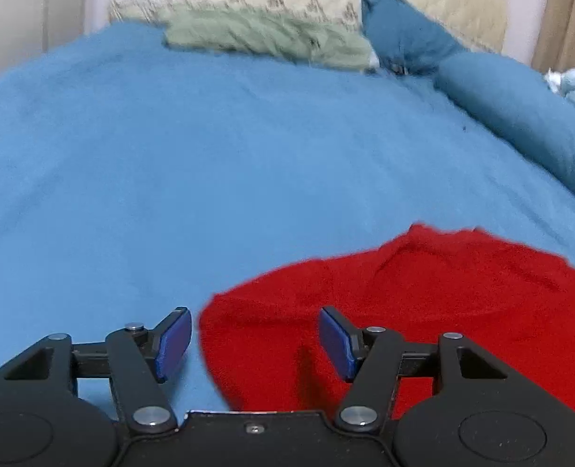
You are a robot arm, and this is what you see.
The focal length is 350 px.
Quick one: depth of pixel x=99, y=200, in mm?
249
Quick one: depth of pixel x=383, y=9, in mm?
1064
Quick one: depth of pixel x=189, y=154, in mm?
337
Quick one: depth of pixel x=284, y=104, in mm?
532
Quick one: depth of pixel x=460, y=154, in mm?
534
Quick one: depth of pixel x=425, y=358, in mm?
94
